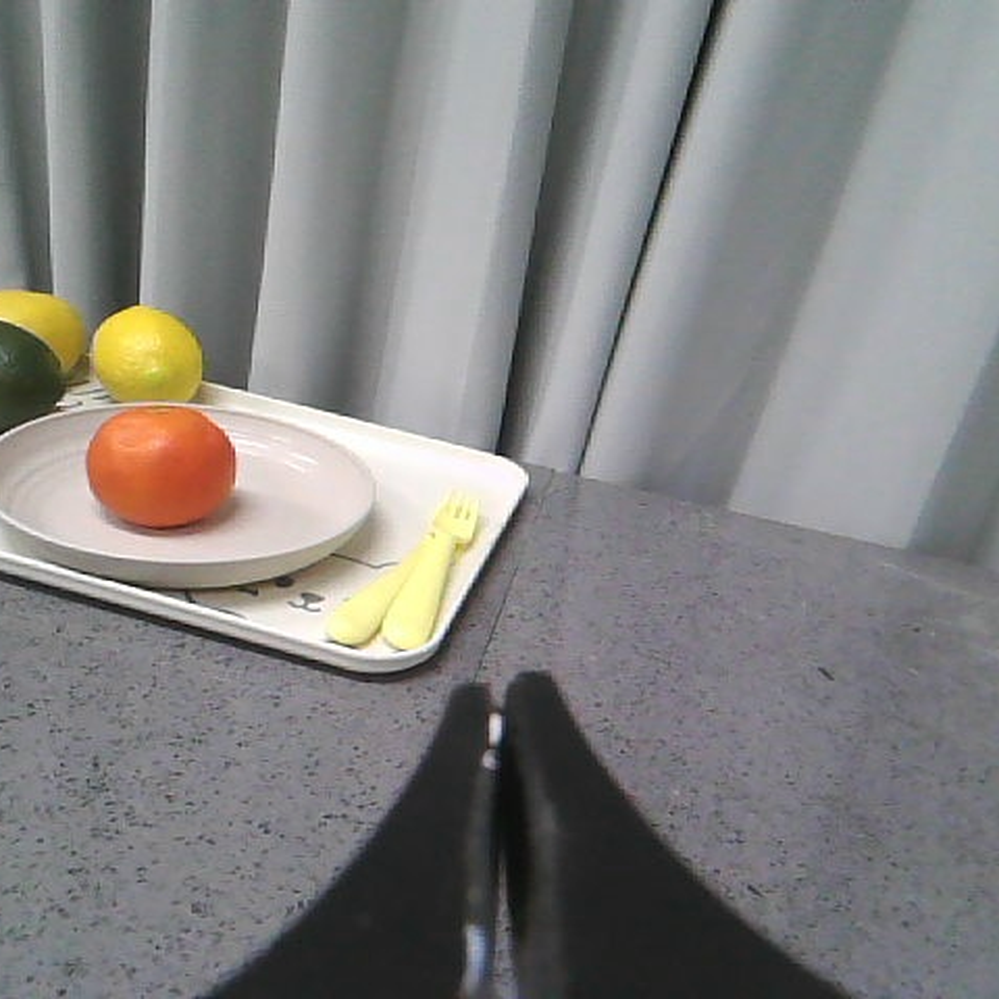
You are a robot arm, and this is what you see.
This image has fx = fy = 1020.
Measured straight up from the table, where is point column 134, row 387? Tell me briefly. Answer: Measured up from the table, point column 134, row 387 is at 3.2 centimeters.
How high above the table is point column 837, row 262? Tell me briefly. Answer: Measured up from the table, point column 837, row 262 is at 17.2 centimeters.
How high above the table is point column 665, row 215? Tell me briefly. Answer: Measured up from the table, point column 665, row 215 is at 18.2 centimeters.
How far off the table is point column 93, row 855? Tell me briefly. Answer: Measured up from the table, point column 93, row 855 is at 0.0 centimeters.
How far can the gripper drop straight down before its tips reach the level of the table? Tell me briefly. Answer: The tool tip's height over the table is 18.3 centimeters.
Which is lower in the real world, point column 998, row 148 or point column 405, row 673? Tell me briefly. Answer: Of point column 998, row 148 and point column 405, row 673, point column 405, row 673 is lower.
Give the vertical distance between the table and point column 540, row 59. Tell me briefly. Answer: Measured up from the table, point column 540, row 59 is at 25.9 centimeters.
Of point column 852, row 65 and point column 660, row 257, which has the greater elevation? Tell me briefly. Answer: The one that's higher is point column 852, row 65.
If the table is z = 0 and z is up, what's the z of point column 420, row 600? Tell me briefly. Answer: Relative to the table, the height of point column 420, row 600 is 1.5 centimeters.
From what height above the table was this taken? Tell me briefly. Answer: The lens's height over the table is 25.6 centimeters.
